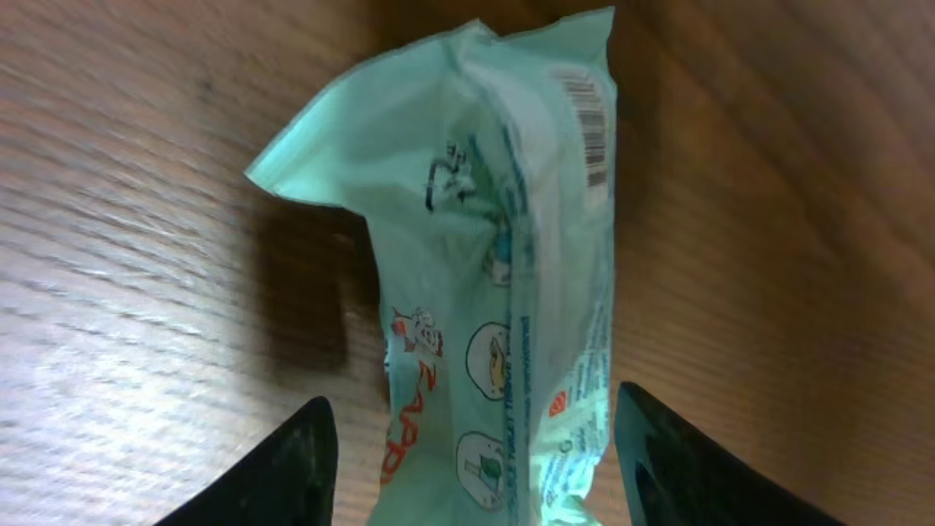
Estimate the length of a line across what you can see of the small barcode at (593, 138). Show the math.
True span ≈ 2.0 cm
Edges: (574, 72), (606, 180)
Span in pixels = √((606 − 574)² + (180 − 72)²) = 113 px
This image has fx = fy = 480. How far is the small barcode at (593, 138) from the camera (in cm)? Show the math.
Distance from the camera = focal length × true span / span in pixels = 480 × 2.0 / 113 = 8.5 cm
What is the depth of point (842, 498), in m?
0.196
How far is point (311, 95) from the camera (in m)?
0.096
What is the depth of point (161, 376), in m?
0.098
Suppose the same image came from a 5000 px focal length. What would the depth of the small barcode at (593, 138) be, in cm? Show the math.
Distance from the camera = focal length × true span / span in pixels = 5000 × 2.0 / 113 = 88.5 cm
